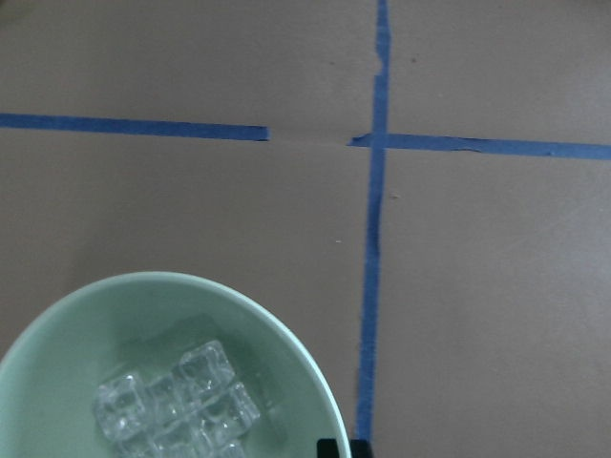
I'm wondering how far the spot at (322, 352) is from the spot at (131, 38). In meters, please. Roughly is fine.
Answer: 0.25m
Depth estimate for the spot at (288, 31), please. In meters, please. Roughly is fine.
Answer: 0.31m
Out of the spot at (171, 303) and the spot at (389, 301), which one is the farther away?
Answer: the spot at (389, 301)
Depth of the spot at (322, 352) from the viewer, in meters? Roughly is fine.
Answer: 0.28m
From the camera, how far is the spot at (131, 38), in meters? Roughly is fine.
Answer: 0.31m
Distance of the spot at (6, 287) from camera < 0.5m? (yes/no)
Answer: yes
